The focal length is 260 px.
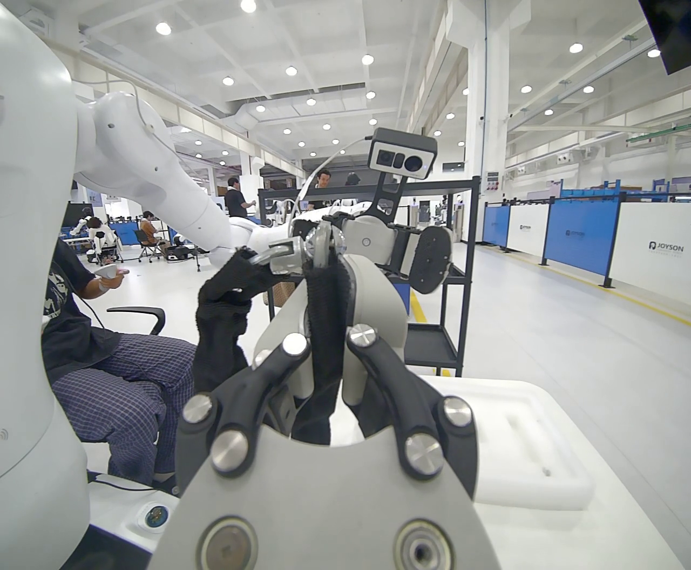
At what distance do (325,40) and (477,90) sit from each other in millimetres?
2713

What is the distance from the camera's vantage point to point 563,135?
5.01 m

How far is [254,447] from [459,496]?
0.153 feet

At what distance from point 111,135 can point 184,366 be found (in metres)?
0.67

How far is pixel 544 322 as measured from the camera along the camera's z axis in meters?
2.15

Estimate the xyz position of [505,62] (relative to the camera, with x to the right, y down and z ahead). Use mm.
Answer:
(2632, -3227, 3605)

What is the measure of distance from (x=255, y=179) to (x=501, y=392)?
22.179 ft

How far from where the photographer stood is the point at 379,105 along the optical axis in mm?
6331

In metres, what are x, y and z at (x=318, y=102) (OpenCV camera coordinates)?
(-0.337, -4.187, 6.171)

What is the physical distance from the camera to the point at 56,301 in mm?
744

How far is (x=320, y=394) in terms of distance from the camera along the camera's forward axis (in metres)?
0.12

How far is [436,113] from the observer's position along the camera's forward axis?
5.81 m

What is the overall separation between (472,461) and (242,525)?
5.3 cm

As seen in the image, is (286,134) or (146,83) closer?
(146,83)

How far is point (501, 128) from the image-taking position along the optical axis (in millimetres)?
3929

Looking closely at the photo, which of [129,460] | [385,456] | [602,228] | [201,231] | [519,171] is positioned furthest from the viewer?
[519,171]

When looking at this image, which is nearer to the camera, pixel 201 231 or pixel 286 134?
pixel 201 231

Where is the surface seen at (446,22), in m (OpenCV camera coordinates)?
(1.774, -3.910, 3.696)

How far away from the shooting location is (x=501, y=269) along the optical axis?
3.82 metres

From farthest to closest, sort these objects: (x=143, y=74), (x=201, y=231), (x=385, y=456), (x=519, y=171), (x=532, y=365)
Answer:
(x=519, y=171)
(x=143, y=74)
(x=532, y=365)
(x=201, y=231)
(x=385, y=456)

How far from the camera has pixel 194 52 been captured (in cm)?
423.1

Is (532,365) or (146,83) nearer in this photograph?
(532,365)

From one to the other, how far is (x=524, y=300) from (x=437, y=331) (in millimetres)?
2081
